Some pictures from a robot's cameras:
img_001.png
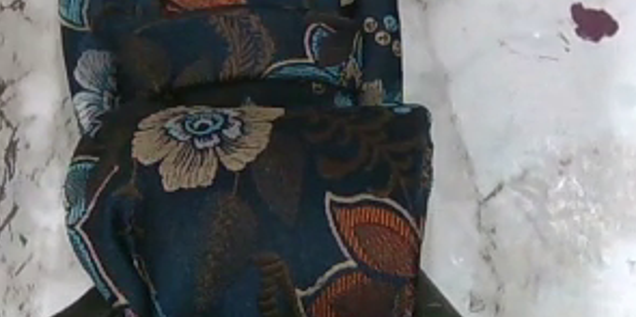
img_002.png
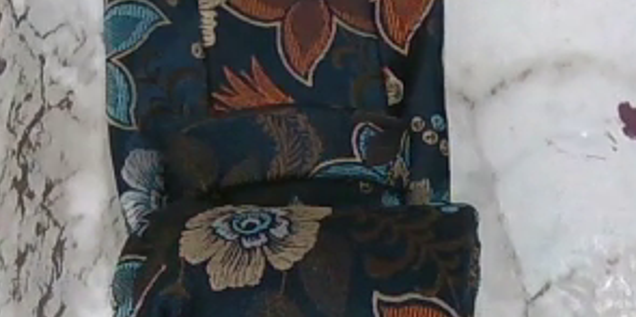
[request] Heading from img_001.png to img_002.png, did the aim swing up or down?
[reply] up
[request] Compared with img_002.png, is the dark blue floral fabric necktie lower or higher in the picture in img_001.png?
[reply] higher
